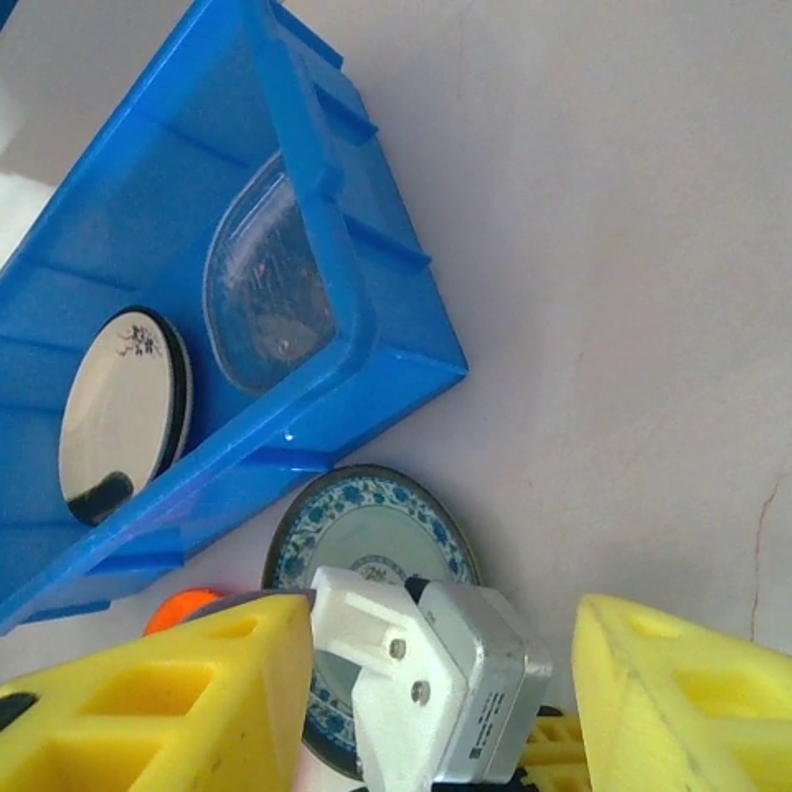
1. In which lateral direction, left or right, does the blue plastic bin at <245, 86> sit relative to the gripper?
left
2. Robot self-check: advance 0.8 m in gripper direction; still short of the blue plastic bin at <245, 86>?
No.
3. How much up-down offset separates the blue plastic bin at <245, 86> from the TCP's approach line in the tool frame (m)? Just the number. Use signs: + is down.
-0.065
